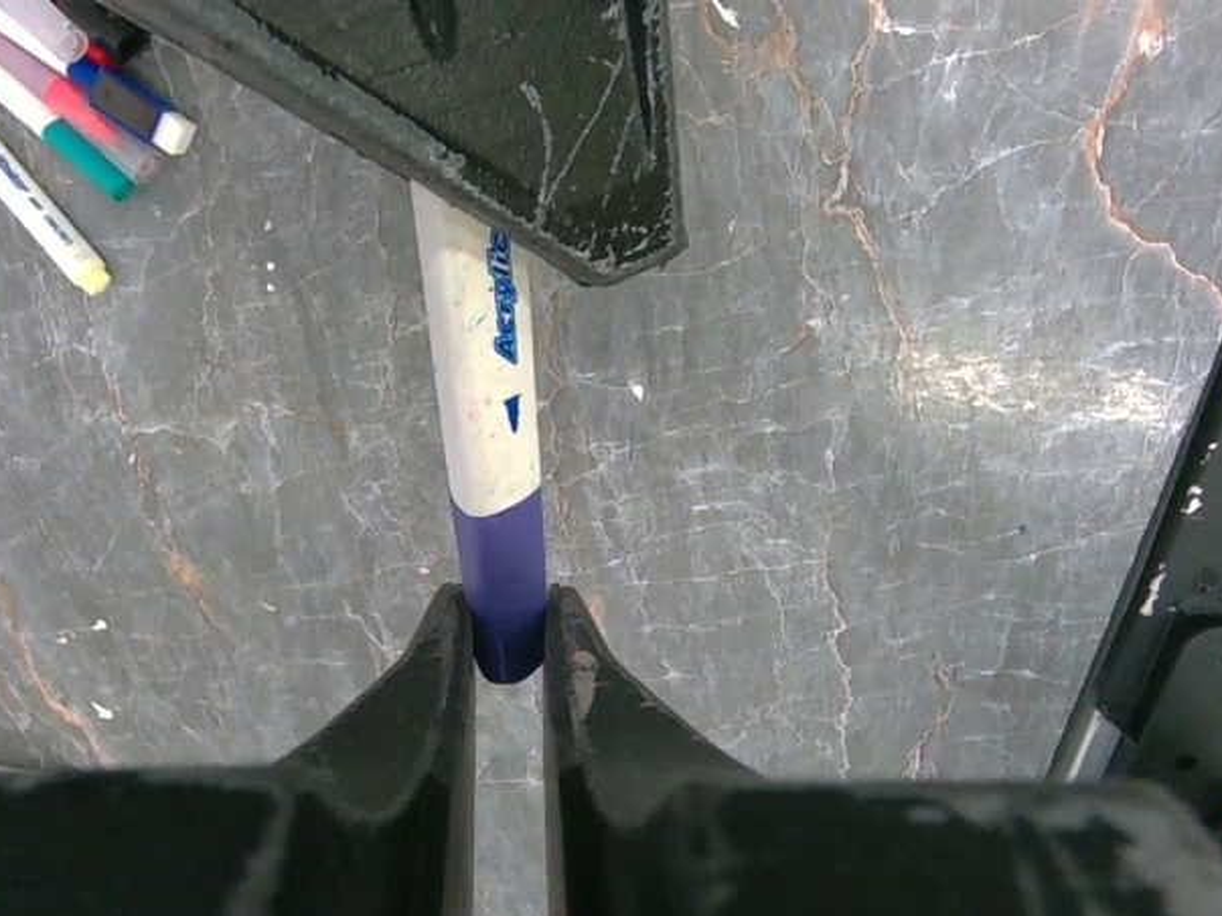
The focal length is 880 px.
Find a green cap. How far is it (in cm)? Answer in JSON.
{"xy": [59, 132], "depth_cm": 29.0}
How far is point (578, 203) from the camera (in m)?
0.093
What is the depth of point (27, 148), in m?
0.305
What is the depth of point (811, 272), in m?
0.261
